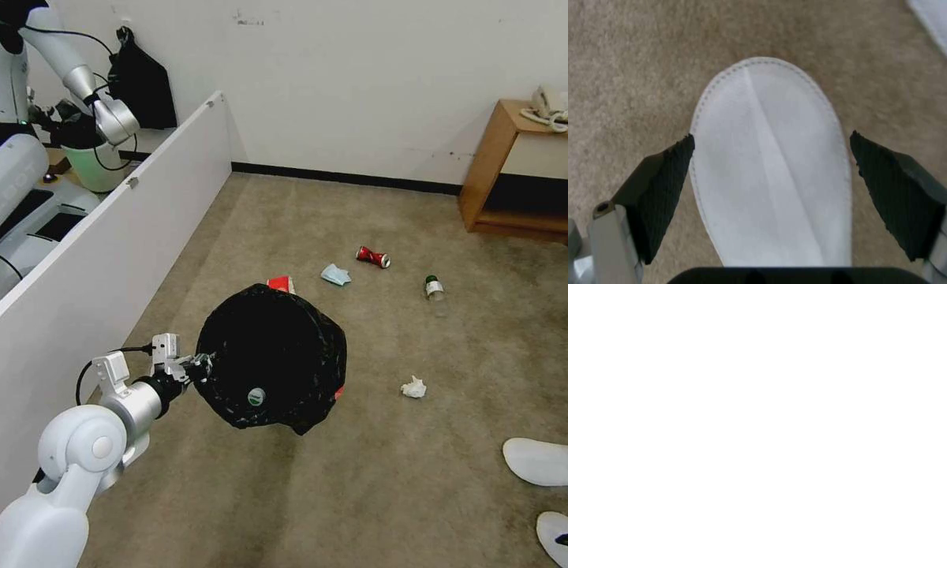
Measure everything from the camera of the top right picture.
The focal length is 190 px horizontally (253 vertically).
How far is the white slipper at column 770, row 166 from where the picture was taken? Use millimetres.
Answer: 126 millimetres
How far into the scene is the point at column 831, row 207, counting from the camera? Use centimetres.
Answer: 14 centimetres
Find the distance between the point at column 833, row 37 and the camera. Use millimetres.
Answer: 117 millimetres
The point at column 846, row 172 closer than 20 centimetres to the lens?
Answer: Yes
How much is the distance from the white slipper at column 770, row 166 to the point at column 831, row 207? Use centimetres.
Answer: 6 centimetres
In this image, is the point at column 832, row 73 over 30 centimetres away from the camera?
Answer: No
